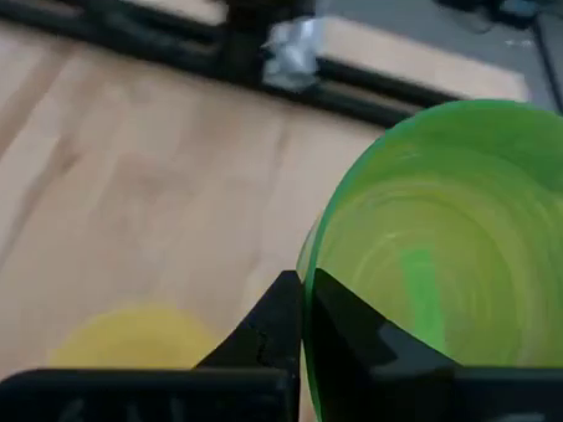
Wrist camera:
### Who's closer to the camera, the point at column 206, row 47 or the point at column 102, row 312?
the point at column 102, row 312

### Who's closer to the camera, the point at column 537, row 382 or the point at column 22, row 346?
the point at column 537, row 382

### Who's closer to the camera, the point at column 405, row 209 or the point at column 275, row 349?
the point at column 275, row 349

